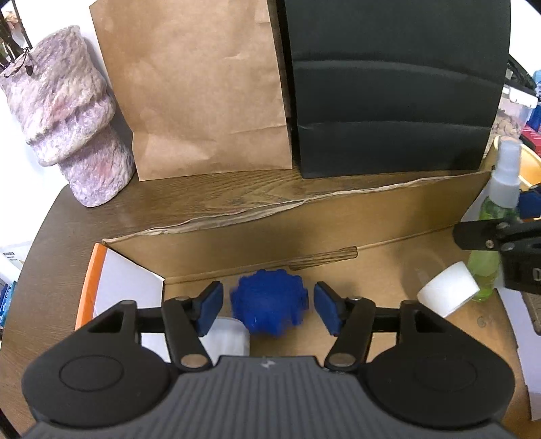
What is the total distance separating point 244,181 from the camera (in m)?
0.28

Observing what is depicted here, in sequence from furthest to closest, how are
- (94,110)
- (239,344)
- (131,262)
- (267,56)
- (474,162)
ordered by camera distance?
(474,162)
(94,110)
(267,56)
(131,262)
(239,344)

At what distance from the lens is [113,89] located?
0.24 metres

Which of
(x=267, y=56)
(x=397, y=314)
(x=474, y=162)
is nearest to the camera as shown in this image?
(x=397, y=314)

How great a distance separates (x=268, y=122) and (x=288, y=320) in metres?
0.19

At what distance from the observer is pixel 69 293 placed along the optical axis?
213mm

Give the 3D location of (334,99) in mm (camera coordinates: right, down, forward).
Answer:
(60, -115, 207)

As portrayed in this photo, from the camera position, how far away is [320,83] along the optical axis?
19.5 centimetres

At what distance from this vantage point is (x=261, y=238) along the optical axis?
0.18 meters

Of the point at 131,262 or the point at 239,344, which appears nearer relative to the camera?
the point at 239,344

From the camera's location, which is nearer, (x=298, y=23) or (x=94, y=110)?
(x=298, y=23)

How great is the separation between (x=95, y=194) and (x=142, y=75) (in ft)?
0.55

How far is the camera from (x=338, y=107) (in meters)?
0.21

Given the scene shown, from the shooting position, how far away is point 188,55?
20.1 cm

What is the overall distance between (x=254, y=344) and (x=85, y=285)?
124 mm

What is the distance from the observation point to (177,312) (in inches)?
3.51

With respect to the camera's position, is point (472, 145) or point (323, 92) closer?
point (323, 92)

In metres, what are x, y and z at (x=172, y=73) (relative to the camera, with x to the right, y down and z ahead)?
(-0.101, -0.158, 0.215)

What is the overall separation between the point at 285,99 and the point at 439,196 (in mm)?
172

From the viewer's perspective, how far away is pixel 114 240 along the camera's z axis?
6.19 inches

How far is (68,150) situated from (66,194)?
18.4 centimetres

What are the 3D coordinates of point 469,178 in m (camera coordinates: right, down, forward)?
(0.163, -0.038, 0.155)

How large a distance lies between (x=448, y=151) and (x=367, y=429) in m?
0.31
